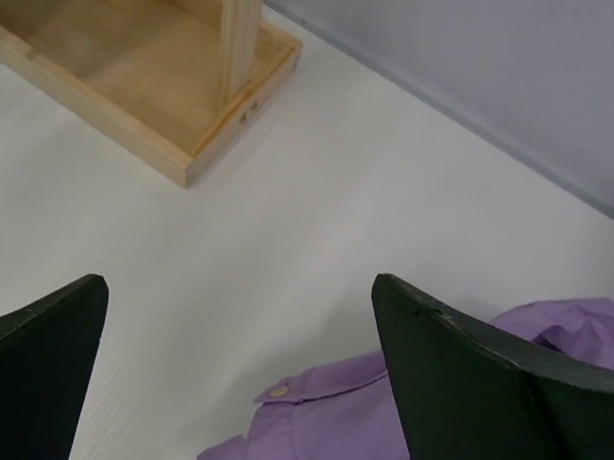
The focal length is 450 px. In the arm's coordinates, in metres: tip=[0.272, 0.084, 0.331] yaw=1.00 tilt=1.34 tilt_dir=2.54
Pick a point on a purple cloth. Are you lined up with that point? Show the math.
Purple cloth: pixel (325, 436)
Where the gripper would land if lowered vertically: (194, 395)
Gap right in the image ≈ 0.082 m
Gap up in the image ≈ -0.040 m
Image right, in the arm's axes = (cos(yaw), sin(yaw)) = (cos(1.00), sin(1.00)) = (0.540, 0.841)
Image up, in the arm's axes = (-sin(yaw), cos(yaw)) = (-0.841, 0.540)
Move = gap right * image right + gap up * image up = 0.082 * (0.540, 0.841) + (-0.040) * (-0.841, 0.540) = (0.078, 0.047) m
Target = tip + move = (0.272, 0.084) + (0.078, 0.047) = (0.350, 0.131) m
Length of the move = sqrt(0.078^2 + 0.047^2) = 0.091 m
Lined up (within 0.02 m)? 0.091 >= 0.02, so no
